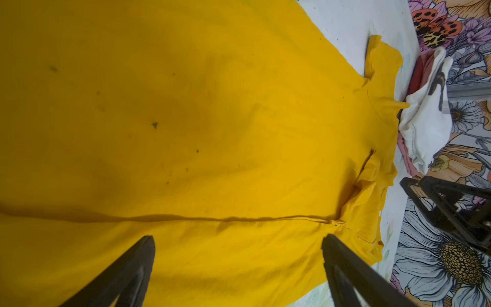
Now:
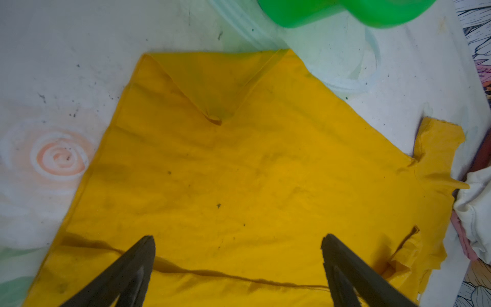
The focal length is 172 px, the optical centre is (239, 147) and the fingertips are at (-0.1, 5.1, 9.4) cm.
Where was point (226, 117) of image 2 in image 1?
out of view
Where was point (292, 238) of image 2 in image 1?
[261, 166]
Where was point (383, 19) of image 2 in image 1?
out of view
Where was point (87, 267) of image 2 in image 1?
out of view
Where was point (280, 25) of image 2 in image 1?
out of view
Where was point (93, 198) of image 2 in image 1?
out of view
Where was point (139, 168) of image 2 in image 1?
out of view
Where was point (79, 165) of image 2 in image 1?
out of view
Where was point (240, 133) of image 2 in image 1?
[169, 20]
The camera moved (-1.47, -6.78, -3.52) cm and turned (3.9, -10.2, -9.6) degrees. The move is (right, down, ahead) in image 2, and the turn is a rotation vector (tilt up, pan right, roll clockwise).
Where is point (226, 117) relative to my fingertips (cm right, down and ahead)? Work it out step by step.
Match in image 1: out of view, so can't triangulate
Depth ≈ 15.6 cm
Right of the camera = (x − centre x) × depth ÷ focal length = (226 − 239) × 15.6 ÷ 172 = -1.2 cm
Down from the camera = (y − centre y) × depth ÷ focal length = (117 − 147) × 15.6 ÷ 172 = -2.7 cm
From the fingertips = (right, down, depth) − fingertips = (-1.2, -2.7, 15.6) − (-0.1, 5.1, 9.4) = (-1.1, -7.8, 6.2) cm
Between the fingers? no
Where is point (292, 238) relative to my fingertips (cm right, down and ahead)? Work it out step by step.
Match in image 1: (261, 166)
Lens distortion: small, but non-square pixels can throw off triangulation
Depth ≈ 21.1 cm
Right of the camera ≈ 6.6 cm
Down from the camera ≈ 10.4 cm
From the fingertips = (right, down, depth) − fingertips = (6.6, 10.4, 21.1) − (-0.1, 5.1, 9.4) = (6.7, 5.3, 11.7) cm
Between the fingers? no
